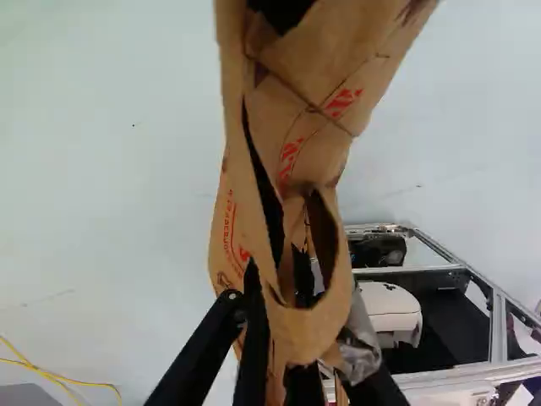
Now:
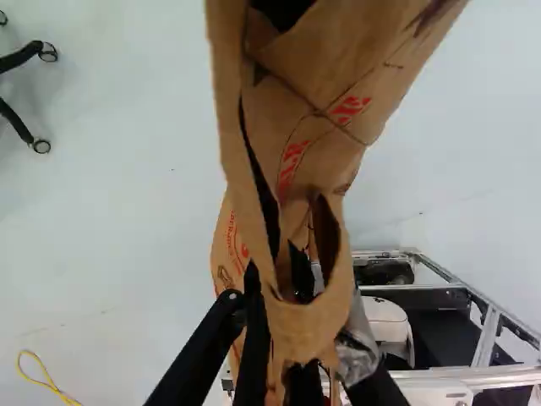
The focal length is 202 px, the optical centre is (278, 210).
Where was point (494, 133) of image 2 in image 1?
[504, 103]
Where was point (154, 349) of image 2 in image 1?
[135, 324]
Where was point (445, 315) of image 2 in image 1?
[444, 295]
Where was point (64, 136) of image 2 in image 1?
out of view
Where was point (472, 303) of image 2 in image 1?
[470, 282]
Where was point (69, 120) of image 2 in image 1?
out of view
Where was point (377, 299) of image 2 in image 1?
[387, 286]
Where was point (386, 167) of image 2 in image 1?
[392, 135]
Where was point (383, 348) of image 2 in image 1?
[395, 337]
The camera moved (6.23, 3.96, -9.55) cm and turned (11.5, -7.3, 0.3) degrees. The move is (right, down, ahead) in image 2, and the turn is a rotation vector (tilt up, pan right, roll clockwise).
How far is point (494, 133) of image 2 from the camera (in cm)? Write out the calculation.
In image 1: (504, 103)
Lens distortion: too large to triangulate
Depth ≈ 69.0 cm
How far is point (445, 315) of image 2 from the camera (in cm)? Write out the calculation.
In image 1: (444, 295)
Lens distortion: small
With the camera's turn undone = (444, 295) rotated by (-11.5, 7.3, -0.3) degrees = (520, 363)
Parallax in x = 520 - 445 = 75 px
Pixels from centre = 520 - 278 = 242 px
Depth = (focal length × move right - pixels from centre × move ahead) / parallax = (202 × 6.23 - 242 × (-9.55)) / 75 = (1258.46 - (-2311.1)) / 75 = 3569.56 / 75 = 47.6 cm
